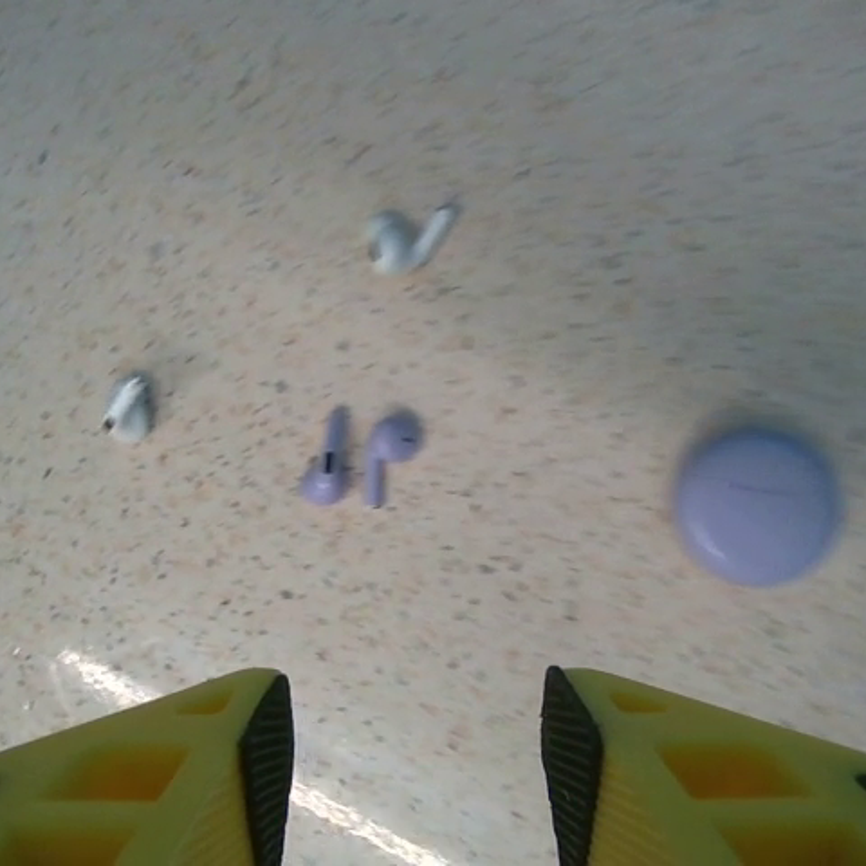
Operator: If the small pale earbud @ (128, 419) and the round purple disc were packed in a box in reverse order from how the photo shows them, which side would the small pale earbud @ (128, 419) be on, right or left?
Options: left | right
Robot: right
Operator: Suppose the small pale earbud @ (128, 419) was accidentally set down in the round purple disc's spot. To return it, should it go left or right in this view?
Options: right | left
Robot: left
